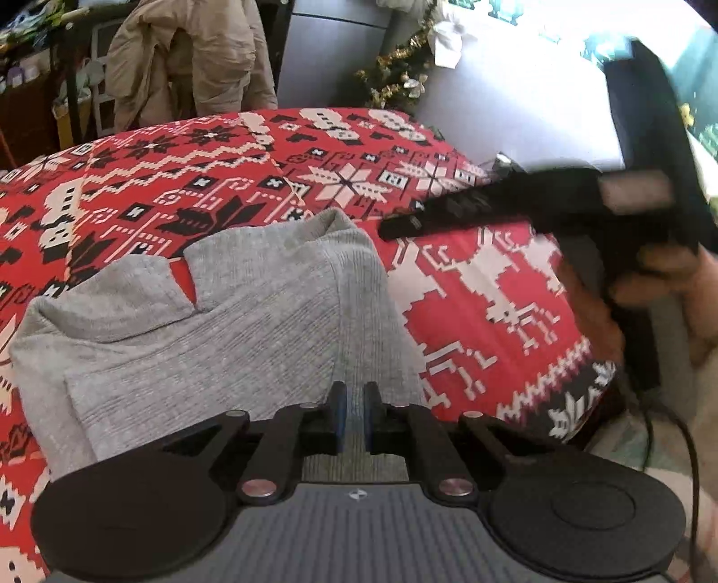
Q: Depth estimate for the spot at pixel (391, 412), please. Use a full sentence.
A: The range from the camera to the spot at pixel (391, 412) is 10.6 cm.
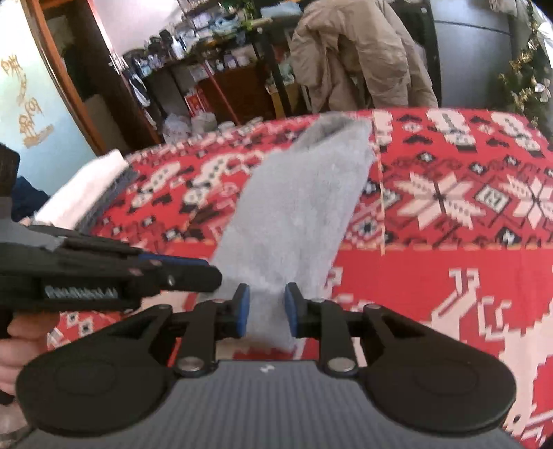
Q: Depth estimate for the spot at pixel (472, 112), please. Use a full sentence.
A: The range from the camera to the spot at pixel (472, 112) is 29.9 cm.
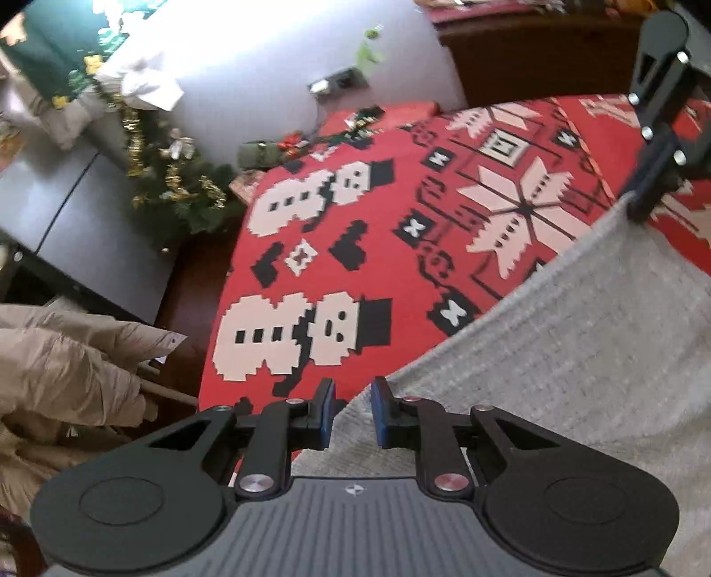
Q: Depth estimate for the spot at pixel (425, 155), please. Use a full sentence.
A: The range from the camera to the spot at pixel (425, 155) is 23.6 cm.
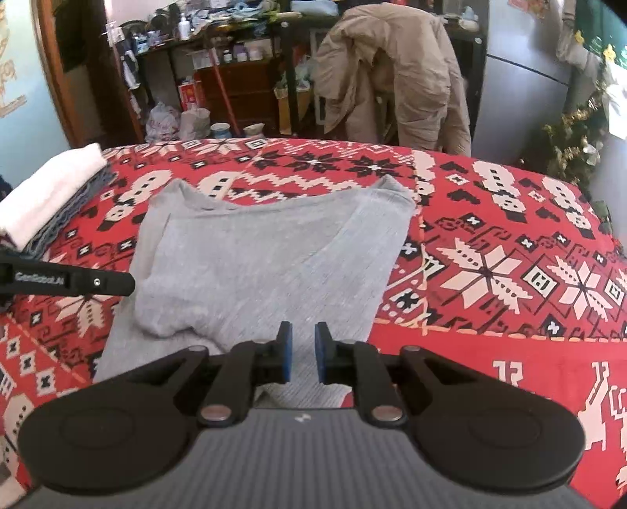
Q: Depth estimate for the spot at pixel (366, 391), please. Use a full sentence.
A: The range from the camera to the spot at pixel (366, 391) is 6.2 cm.
